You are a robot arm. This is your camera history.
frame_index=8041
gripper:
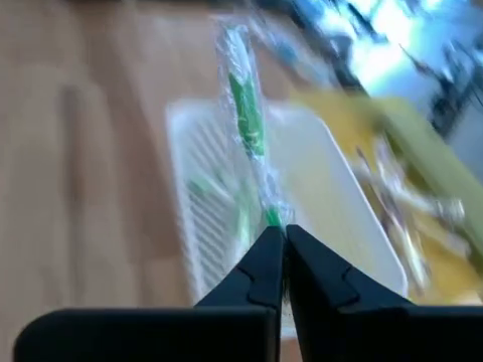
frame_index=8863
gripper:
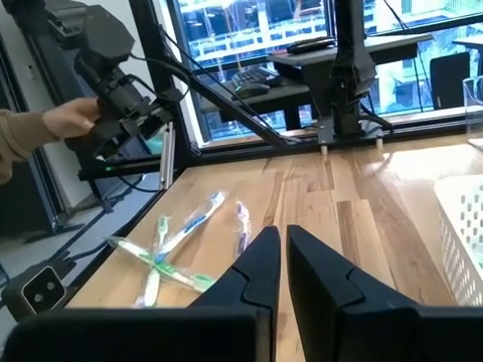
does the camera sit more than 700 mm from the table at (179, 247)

no

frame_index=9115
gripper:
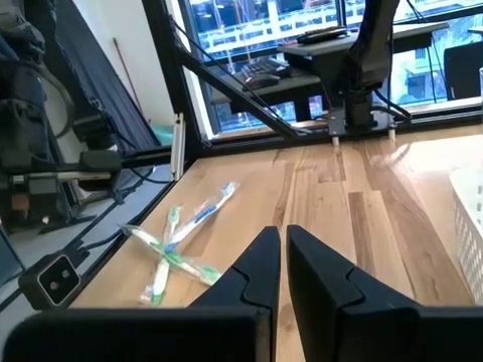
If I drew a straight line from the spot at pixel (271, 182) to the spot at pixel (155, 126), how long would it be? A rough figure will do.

approximately 3280 mm

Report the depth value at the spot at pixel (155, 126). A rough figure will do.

approximately 3614 mm

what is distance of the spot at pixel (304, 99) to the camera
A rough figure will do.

approximately 1031 mm

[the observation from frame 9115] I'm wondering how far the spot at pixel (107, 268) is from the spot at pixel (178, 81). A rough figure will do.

approximately 400 mm

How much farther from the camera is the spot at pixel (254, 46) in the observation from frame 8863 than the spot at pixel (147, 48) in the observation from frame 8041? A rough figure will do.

2874 mm

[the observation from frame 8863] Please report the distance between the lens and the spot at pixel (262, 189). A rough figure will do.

approximately 553 mm

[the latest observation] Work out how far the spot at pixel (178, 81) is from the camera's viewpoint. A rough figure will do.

approximately 665 mm

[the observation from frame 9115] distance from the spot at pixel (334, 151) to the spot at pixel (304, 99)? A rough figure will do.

approximately 470 mm

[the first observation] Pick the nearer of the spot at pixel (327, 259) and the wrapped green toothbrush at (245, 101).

the spot at pixel (327, 259)

